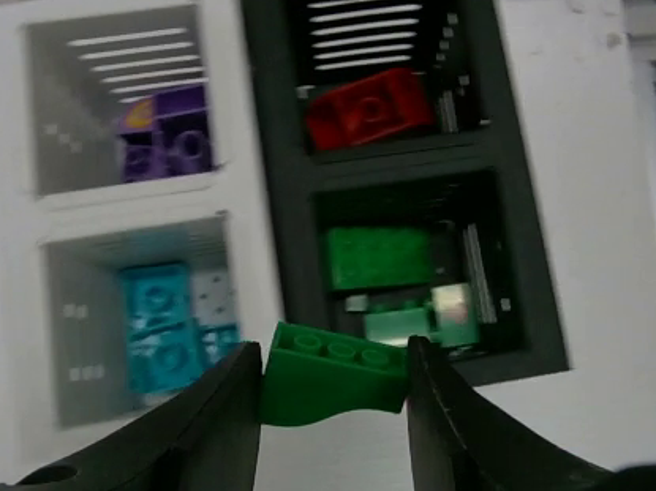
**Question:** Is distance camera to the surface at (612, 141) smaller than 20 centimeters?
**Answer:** no

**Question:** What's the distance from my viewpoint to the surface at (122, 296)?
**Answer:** 33.1 centimeters, roughly.

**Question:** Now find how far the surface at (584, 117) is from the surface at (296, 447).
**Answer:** My estimate is 27.0 centimeters.

